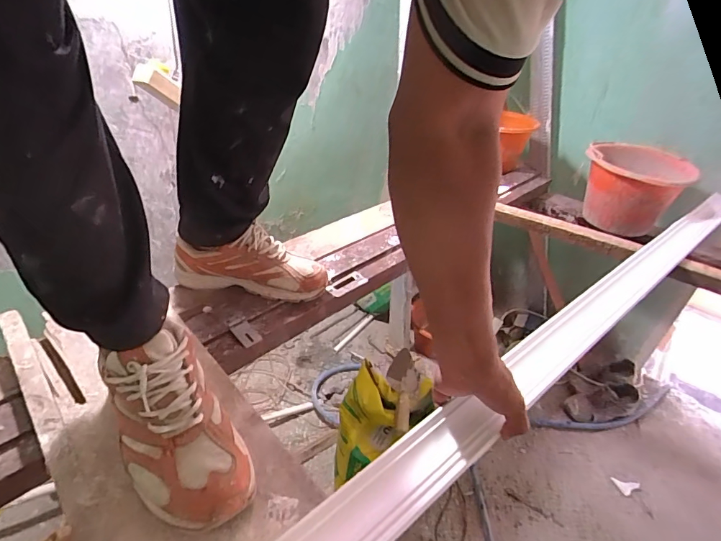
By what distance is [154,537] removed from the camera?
1.354ft

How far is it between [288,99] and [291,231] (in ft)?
3.139

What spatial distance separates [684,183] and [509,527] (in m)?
1.061

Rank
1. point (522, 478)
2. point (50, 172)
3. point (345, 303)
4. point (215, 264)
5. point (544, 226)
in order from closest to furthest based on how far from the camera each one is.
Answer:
point (50, 172), point (215, 264), point (345, 303), point (544, 226), point (522, 478)

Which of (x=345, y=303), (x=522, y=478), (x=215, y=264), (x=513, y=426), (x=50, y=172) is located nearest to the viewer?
(x=50, y=172)

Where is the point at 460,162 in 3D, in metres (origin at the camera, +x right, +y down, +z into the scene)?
(0.084, -0.090, 0.354)

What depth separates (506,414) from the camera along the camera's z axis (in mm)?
484

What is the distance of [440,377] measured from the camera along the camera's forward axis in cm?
46.9

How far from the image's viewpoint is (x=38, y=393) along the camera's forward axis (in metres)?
0.534

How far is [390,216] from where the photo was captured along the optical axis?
43.19 inches

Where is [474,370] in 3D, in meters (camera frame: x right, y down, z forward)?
(0.115, 0.100, 0.428)

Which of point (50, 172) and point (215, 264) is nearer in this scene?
point (50, 172)

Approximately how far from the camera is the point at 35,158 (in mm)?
300

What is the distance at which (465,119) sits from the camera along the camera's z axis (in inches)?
13.00

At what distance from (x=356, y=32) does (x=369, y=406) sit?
3.587 feet

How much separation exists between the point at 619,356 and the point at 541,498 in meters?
0.723

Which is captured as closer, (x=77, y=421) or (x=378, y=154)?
(x=77, y=421)

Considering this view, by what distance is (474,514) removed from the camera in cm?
121.8

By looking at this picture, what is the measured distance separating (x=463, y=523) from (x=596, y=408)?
668mm

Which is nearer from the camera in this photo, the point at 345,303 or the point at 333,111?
the point at 345,303

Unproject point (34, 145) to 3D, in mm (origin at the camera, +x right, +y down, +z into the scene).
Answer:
(-228, -87, 298)

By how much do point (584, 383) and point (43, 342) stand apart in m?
1.574

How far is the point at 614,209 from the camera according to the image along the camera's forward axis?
122.6cm
